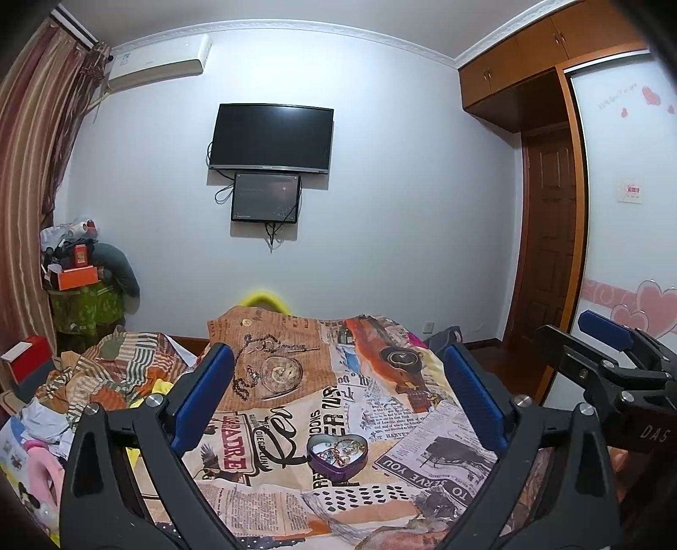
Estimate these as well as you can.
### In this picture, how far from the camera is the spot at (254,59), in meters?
Somewhere near 1.26 meters.

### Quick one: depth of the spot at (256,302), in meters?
Its depth is about 1.58 meters.

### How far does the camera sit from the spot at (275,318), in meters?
0.94 meters.

